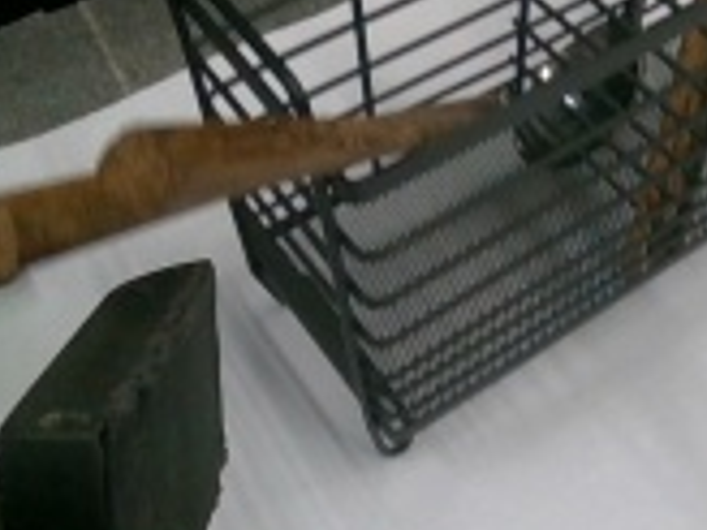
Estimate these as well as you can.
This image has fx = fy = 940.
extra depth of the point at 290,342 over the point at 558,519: 4.1 centimetres
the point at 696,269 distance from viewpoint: 30.2 centimetres
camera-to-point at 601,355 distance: 28.6 centimetres
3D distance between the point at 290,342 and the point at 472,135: 14.2 centimetres
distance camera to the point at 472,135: 17.1 centimetres
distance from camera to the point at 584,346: 28.9 centimetres
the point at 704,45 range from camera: 25.3 centimetres
